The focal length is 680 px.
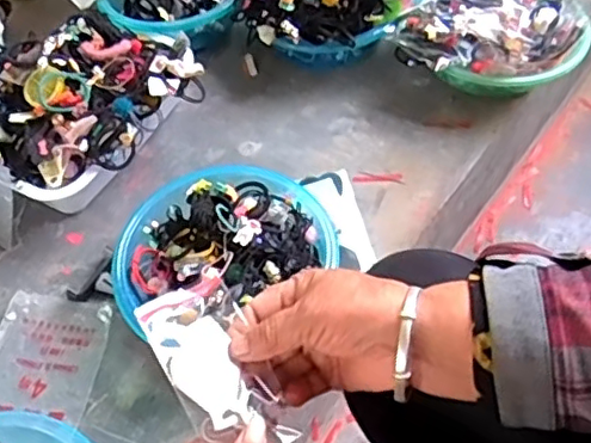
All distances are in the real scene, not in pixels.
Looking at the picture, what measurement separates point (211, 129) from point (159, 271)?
0.795 ft

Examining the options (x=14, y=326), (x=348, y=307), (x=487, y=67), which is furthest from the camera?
(x=487, y=67)

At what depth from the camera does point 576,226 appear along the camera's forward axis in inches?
40.35

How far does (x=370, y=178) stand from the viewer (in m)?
0.849

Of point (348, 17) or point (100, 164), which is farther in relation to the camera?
point (348, 17)

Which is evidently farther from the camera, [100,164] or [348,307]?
[100,164]

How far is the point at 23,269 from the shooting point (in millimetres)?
791

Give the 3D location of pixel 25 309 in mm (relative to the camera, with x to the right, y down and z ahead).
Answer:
(-294, 95, 746)

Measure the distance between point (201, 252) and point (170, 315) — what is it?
30.2 centimetres

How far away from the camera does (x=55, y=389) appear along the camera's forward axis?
704mm

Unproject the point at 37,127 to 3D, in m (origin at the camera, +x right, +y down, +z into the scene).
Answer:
(-0.291, -0.107, 0.753)

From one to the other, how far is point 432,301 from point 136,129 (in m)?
0.494

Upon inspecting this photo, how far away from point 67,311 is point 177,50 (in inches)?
13.67

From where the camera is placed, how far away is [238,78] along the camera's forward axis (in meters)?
0.959

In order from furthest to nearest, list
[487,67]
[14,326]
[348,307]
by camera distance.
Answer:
[487,67] > [14,326] > [348,307]

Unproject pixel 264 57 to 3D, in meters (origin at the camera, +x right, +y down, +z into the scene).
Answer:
(-0.045, -0.236, 0.964)

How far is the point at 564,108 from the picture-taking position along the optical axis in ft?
3.732

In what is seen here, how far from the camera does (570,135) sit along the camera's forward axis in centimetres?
112.0

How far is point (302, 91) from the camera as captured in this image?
0.949 meters

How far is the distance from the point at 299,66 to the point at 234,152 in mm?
174

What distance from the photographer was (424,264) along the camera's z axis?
500mm

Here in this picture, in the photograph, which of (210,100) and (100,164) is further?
(210,100)

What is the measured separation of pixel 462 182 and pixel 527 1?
0.249m
